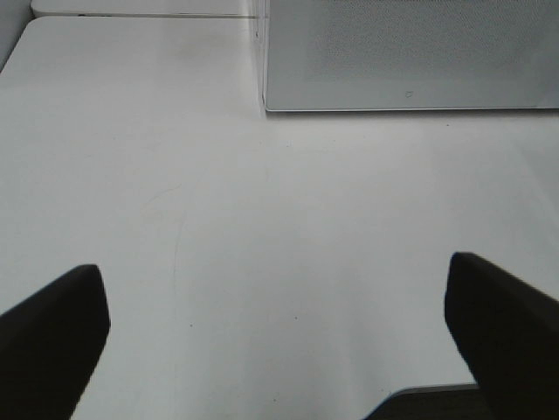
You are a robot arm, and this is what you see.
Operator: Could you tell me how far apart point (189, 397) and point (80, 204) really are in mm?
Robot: My estimate is 227 mm.
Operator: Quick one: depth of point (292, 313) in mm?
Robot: 377 mm from the camera.
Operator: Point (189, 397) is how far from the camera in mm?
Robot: Close to 331 mm.
